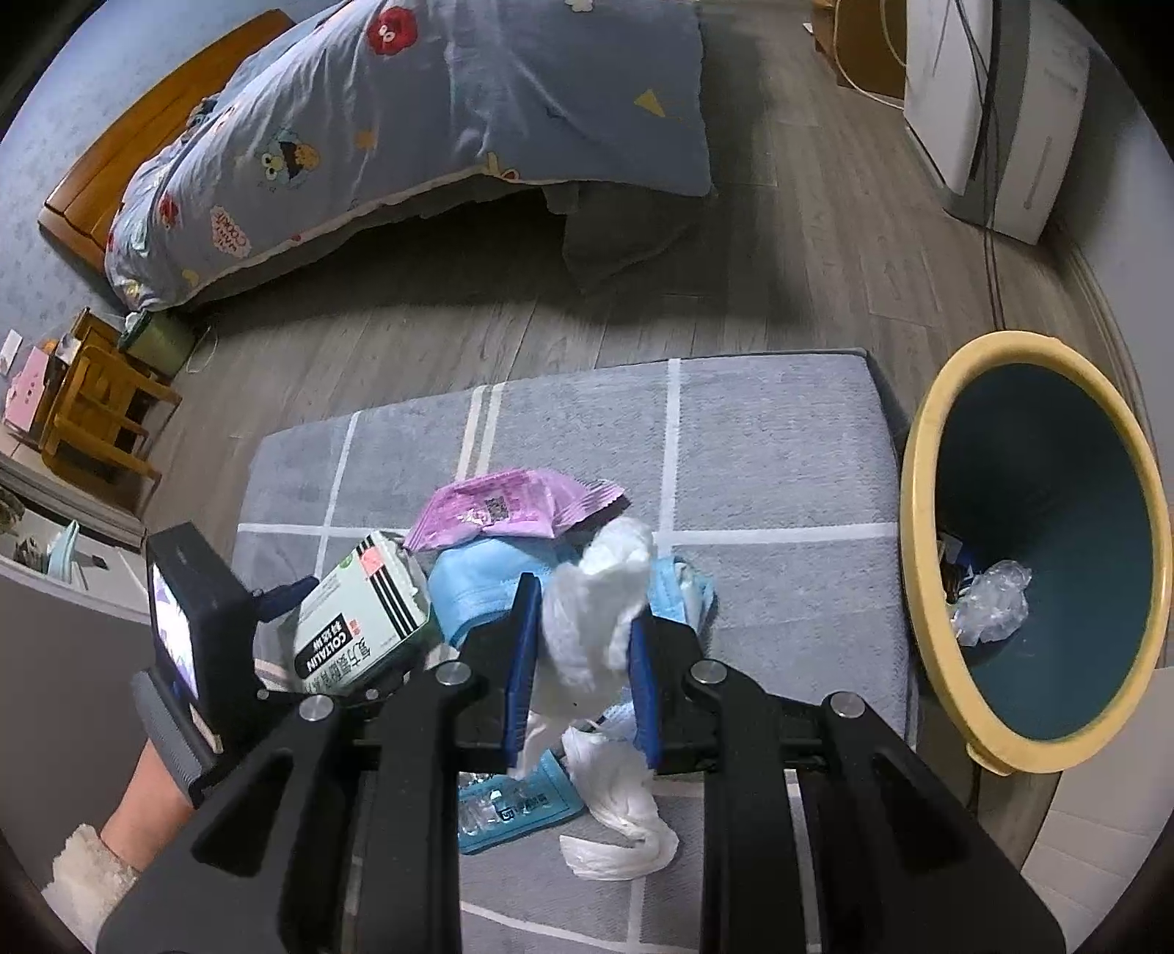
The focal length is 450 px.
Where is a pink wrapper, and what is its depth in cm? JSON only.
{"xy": [507, 501], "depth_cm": 23.9}
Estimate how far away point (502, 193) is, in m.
0.555
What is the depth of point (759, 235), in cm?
58.8
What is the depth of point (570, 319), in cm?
61.6
